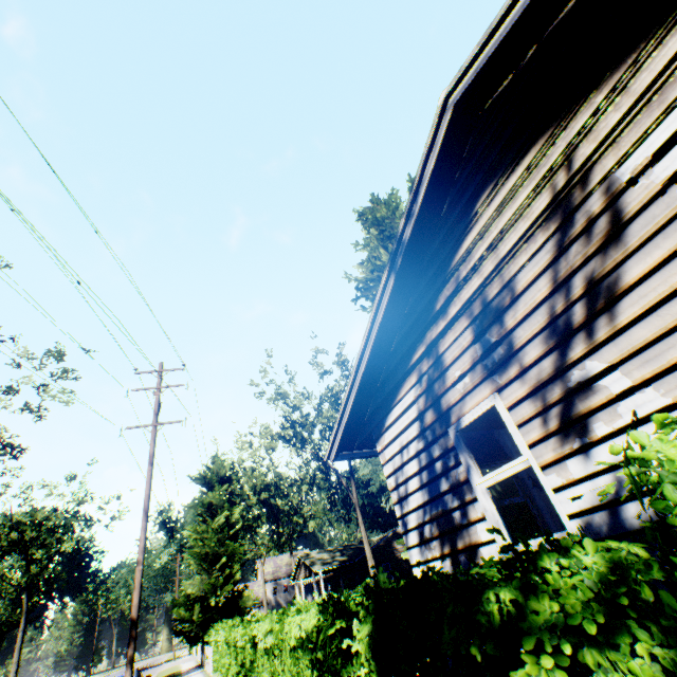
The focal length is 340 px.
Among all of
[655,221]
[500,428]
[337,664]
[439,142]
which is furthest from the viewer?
[500,428]

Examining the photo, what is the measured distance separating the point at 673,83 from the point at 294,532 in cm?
6115

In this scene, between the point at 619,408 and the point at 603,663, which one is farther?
the point at 619,408

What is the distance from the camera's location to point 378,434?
6.62 m

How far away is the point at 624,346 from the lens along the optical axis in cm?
291

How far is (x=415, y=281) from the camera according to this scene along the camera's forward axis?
5.66 metres

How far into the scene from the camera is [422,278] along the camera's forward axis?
217 inches

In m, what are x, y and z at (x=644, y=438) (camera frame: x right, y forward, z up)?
(1.24, 1.37, -0.40)

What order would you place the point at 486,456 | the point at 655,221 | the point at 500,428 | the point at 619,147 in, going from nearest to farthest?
the point at 655,221
the point at 619,147
the point at 486,456
the point at 500,428

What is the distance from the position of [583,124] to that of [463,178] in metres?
1.59

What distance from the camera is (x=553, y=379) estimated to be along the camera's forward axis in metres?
3.46

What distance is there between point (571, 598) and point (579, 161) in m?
3.67

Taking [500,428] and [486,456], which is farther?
[500,428]

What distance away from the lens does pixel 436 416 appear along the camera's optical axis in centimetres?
508

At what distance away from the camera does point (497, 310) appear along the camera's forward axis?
4133 mm

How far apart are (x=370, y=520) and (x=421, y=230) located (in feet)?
182

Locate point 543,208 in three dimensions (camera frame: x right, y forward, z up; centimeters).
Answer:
(220, 364, 139)

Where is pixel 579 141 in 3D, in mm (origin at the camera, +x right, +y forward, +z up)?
(2362, 3322, 1936)

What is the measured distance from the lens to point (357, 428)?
23.7 feet

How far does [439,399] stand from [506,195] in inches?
112

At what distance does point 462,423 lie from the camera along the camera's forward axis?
4.57 m

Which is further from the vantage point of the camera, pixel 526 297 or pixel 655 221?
pixel 526 297

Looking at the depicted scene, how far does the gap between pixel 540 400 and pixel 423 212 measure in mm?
3041
